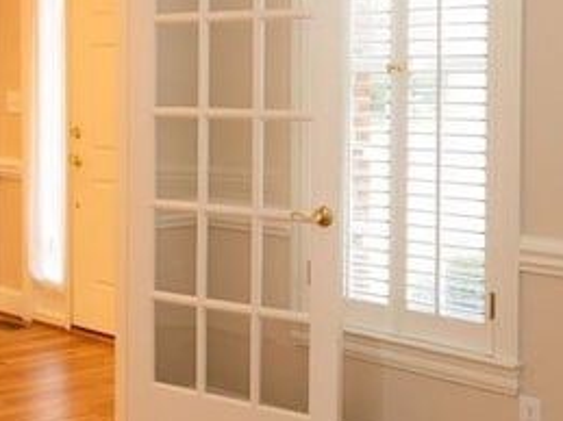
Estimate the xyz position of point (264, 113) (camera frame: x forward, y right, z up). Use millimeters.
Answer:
(4266, -64, 351)

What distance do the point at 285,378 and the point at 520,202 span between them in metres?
1.07

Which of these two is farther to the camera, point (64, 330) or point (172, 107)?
point (64, 330)

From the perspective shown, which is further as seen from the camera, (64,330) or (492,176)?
(64,330)

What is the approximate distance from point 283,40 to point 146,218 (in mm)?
897

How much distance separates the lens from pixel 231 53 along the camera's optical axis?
4.36m

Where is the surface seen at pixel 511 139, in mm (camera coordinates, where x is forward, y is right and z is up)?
(3835, 729, 228)

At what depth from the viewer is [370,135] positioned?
166 inches

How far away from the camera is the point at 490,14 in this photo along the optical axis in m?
3.86

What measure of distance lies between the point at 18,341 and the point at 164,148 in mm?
2212

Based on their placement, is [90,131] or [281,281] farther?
[90,131]

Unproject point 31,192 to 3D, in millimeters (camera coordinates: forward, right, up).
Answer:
(6727, -1450, 104)

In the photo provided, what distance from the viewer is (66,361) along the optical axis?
588cm

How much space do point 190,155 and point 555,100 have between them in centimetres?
142

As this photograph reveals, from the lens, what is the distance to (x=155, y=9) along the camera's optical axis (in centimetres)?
445

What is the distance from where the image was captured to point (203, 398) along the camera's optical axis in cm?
447

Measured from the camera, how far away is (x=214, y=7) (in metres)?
4.37

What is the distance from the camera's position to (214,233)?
446cm

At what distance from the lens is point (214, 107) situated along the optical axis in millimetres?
4396

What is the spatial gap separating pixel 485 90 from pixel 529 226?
0.46m

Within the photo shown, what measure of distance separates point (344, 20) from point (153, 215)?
1.10 metres
